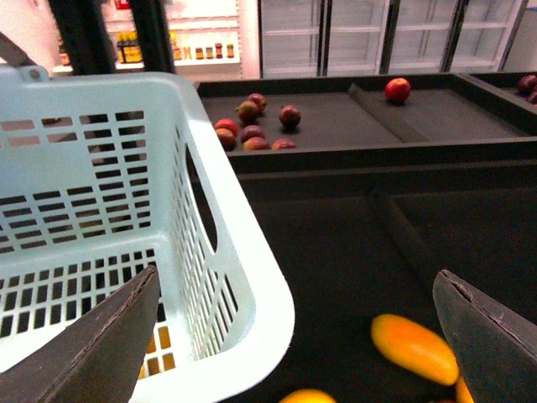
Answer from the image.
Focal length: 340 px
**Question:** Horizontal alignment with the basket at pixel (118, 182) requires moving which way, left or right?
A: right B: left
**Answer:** B

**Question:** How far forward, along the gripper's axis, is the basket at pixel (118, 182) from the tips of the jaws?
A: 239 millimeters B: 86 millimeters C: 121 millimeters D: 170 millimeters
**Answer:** A

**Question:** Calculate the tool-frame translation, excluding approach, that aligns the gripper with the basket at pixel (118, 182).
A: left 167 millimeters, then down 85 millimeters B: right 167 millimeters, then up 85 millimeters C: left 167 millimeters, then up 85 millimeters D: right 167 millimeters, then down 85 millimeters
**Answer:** A

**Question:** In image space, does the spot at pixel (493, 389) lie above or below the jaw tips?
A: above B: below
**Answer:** B

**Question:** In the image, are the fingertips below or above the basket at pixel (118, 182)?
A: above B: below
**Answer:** B

